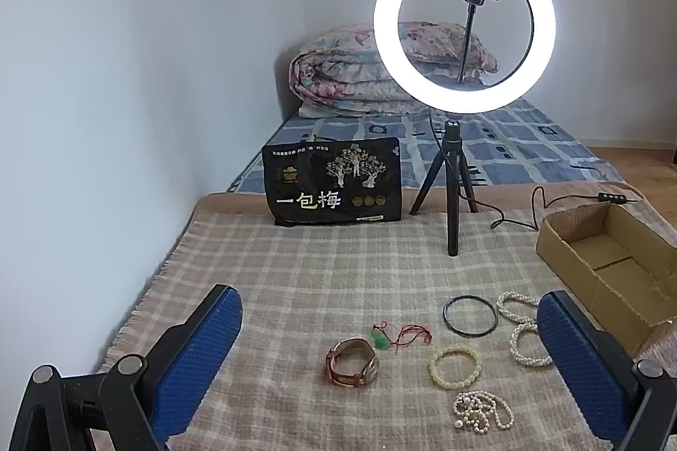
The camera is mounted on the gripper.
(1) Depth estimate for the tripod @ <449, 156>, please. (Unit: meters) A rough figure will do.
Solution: 0.55 m
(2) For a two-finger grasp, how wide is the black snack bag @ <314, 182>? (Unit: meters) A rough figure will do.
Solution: 0.14 m
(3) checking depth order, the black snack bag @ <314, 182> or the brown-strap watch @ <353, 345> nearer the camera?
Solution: the brown-strap watch
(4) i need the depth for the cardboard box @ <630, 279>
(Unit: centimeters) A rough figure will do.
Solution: 44 cm
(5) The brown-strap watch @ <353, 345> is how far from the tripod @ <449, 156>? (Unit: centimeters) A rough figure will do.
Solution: 31 cm
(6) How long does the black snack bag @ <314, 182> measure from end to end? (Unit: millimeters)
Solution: 234 mm
